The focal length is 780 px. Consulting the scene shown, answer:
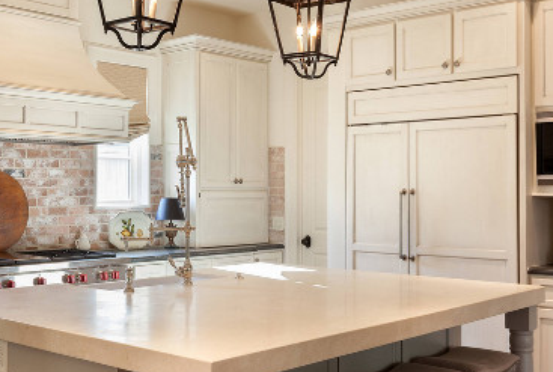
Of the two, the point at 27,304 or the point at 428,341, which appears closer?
the point at 27,304

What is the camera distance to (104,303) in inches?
111

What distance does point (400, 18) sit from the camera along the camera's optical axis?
5528 mm

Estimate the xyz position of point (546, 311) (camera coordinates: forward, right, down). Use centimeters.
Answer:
(496, 163, 76)

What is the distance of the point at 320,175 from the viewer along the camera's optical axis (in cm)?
661

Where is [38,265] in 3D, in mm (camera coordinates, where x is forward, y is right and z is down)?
(4681, -1469, 495)

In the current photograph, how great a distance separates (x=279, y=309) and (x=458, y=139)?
2.86 meters

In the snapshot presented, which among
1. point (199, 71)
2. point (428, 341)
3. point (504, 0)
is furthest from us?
point (199, 71)

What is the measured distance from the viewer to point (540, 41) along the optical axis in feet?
16.7

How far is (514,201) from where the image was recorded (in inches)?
200

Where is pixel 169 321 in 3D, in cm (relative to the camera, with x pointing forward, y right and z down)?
(246, -34, 43)

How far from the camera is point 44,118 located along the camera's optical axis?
4801 millimetres

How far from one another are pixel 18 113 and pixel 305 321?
283 cm

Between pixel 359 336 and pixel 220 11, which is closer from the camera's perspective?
pixel 359 336

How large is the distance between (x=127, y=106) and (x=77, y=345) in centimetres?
339

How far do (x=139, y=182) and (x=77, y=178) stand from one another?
663 mm

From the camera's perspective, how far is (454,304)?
3.04m

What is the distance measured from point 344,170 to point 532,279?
1.49 metres

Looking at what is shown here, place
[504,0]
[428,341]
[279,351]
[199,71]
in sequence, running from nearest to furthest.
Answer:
[279,351], [428,341], [504,0], [199,71]

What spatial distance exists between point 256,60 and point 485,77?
7.08ft

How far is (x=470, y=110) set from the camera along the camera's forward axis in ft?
17.2

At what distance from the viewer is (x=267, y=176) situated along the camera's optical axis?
22.2 ft

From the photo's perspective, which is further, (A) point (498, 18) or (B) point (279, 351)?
(A) point (498, 18)
